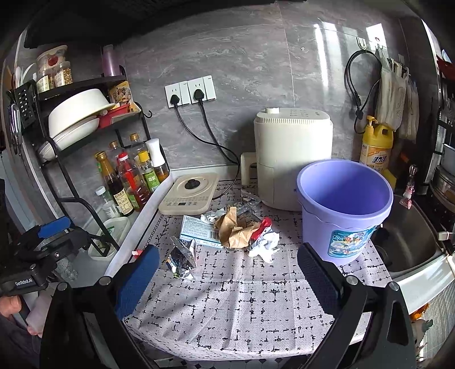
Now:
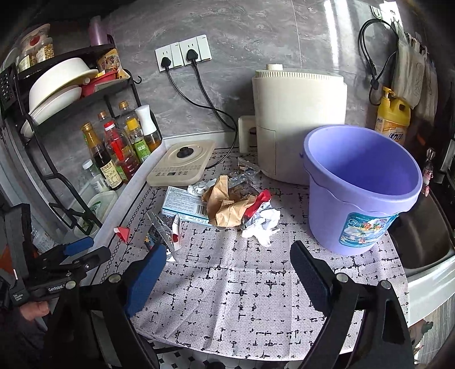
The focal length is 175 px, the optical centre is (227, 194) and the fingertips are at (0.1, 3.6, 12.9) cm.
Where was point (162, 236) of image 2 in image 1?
[186, 256]
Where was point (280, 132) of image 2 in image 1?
[278, 169]
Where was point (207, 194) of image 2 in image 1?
[219, 222]
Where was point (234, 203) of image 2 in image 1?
[242, 229]
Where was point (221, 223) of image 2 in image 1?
[233, 245]
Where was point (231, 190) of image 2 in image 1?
[237, 218]
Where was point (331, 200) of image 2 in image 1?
[318, 223]
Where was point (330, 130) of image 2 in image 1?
[318, 166]
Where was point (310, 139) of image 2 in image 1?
[302, 175]
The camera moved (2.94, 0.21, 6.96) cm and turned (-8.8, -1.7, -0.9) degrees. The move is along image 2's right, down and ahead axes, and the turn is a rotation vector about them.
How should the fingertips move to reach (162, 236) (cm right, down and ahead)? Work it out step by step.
Match in image 1: (186, 256)
Lens distortion: small
With the camera's turn undone = (186, 256) rotated by (8.8, 1.7, 0.9) degrees = (192, 226)
Shift in x = 192 − 162 = 30 px
Pixels from centre = 192 − 227 = -35 px
Depth = (focal length × move right − pixels from centre × move ahead) ÷ shift = (175 × 2.94 − (-35) × 6.96) ÷ 30 = (514.5 − (-243.6)) ÷ 30 = 758.1 ÷ 30 = 25.3 cm
Right of the camera ≈ -10.0 cm
Down from the camera ≈ 6.5 cm
From the fingertips = (right, down, depth) − fingertips = (-10.0, 6.5, 25.3) − (0.1, 3.6, 12.9) = (-10.1, 2.9, 12.4) cm
Between the fingers? no
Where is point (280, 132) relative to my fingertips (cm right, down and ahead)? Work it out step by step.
Match in image 1: (278, 169)
Lens distortion: small
With the camera's turn undone = (278, 169) rotated by (8.8, 1.7, 0.9) degrees = (286, 141)
Shift in y = 141 − 132 = 9 px, too small to triangulate
Estimated depth ≈ 31.5 cm
Right of the camera ≈ 10.4 cm
Down from the camera ≈ -12.2 cm
From the fingertips = (right, down, depth) − fingertips = (10.4, -12.2, 31.5) − (0.1, 3.6, 12.9) = (10.3, -15.8, 18.6) cm
Between the fingers? no
